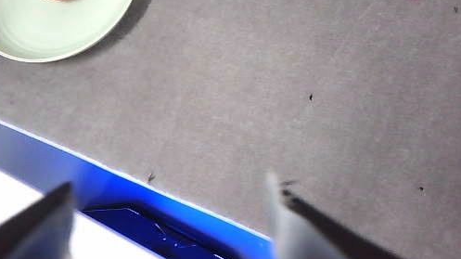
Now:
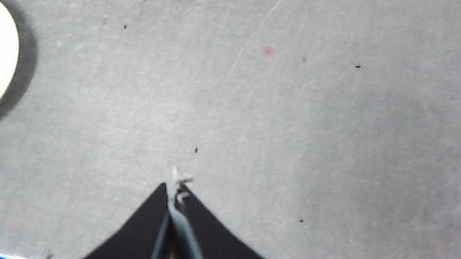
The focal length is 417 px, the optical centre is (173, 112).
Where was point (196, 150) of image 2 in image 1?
[310, 97]
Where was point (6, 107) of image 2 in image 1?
[122, 30]
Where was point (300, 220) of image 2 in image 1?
[420, 187]
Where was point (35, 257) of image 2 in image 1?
[138, 176]
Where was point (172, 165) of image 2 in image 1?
[283, 109]
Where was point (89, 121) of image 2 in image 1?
[201, 53]
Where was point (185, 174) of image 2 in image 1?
[296, 120]
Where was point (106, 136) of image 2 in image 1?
[216, 71]
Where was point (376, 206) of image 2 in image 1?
out of view
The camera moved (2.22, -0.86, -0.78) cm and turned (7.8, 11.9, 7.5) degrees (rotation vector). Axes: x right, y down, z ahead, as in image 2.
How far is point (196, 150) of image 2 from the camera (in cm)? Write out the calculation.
Match in image 1: (310, 97)
Lens distortion: small
With the camera's turn undone = (310, 97) rotated by (-7.8, -11.9, -7.5) degrees = (220, 142)
Shift in x = 220 − 196 = 24 px
Pixels from centre = 220 − 173 = 47 px
Depth = (focal length × move right − pixels from centre × move ahead) / shift = (417 × 2.22 − 47 × (-0.78)) / 24 = (925.74 − (-36.66)) / 24 = 962.4 / 24 = 40.1 cm
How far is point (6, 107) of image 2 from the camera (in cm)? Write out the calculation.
Match in image 1: (122, 30)
Lens distortion: small
With the camera's turn undone = (122, 30) rotated by (-7.8, -11.9, -7.5) degrees = (25, 99)
Shift in x = 25 − 6 = 19 px
Pixels from centre = 25 − 173 = -148 px
Depth = (focal length × move right − pixels from centre × move ahead) / shift = (417 × 2.22 − (-148) × (-0.78)) / 19 = (925.74 − 115.44) / 19 = 810.3 / 19 = 42.6 cm
